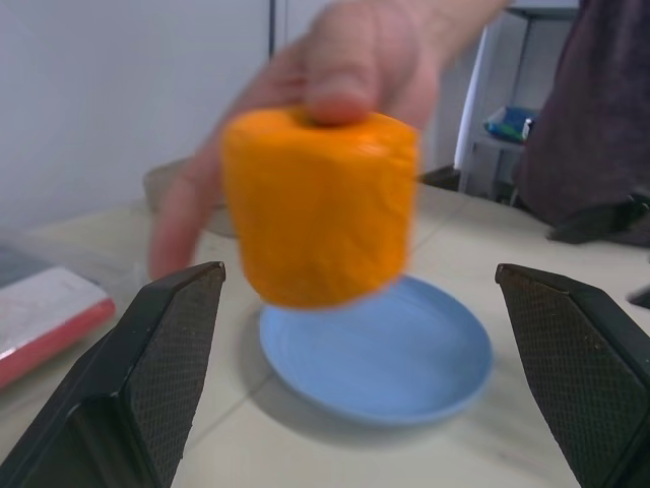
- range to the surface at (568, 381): 7.5 centimeters
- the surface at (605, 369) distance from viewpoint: 6.5 centimeters
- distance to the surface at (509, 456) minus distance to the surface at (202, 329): 16.9 centimeters
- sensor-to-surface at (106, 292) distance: 31.0 centimeters
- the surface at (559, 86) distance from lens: 62.8 centimeters
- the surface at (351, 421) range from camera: 27.1 centimeters
